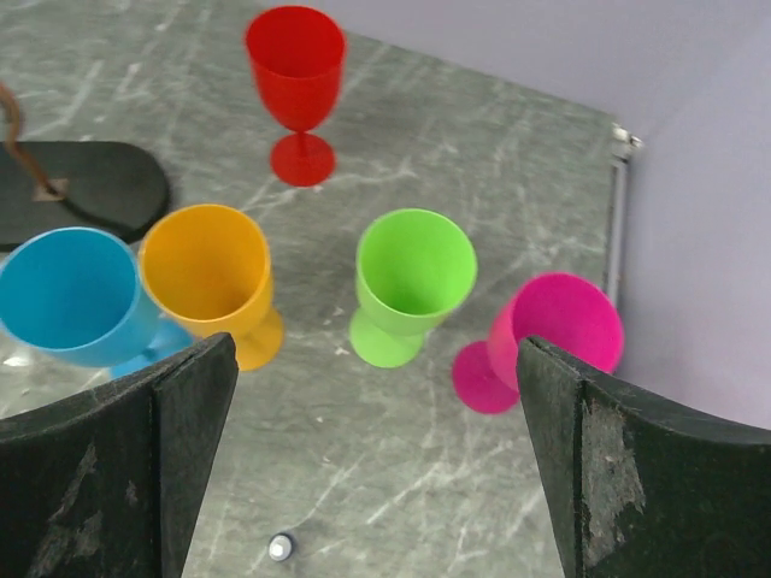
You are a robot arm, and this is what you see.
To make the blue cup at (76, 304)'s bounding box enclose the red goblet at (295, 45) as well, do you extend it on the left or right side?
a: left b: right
b: right
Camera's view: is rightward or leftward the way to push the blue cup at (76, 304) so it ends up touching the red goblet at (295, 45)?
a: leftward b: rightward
b: rightward
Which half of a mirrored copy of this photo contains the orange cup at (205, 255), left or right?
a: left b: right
b: right
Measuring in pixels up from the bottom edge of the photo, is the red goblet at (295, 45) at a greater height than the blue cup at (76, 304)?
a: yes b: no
a: yes
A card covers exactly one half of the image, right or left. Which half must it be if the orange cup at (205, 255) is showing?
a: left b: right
b: right
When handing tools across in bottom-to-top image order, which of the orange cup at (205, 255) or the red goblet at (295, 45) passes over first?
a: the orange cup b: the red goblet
a: the orange cup
